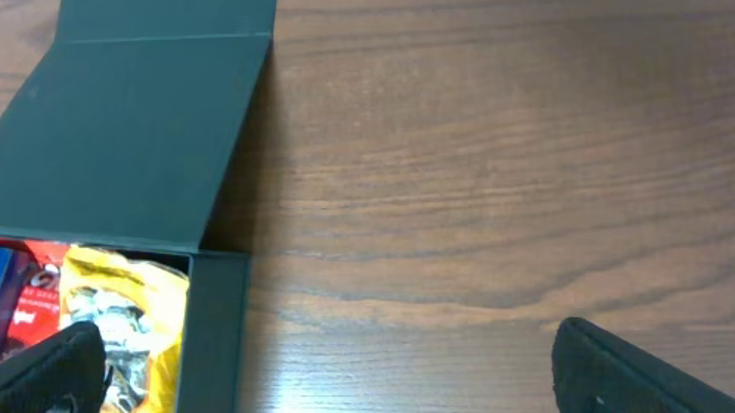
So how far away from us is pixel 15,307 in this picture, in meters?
0.309 m

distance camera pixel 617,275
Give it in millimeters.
305 mm

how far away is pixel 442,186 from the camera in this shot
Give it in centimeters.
32.5 cm

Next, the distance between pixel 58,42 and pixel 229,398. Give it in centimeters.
32.7 cm

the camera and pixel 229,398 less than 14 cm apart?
no

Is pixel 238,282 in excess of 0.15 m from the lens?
yes

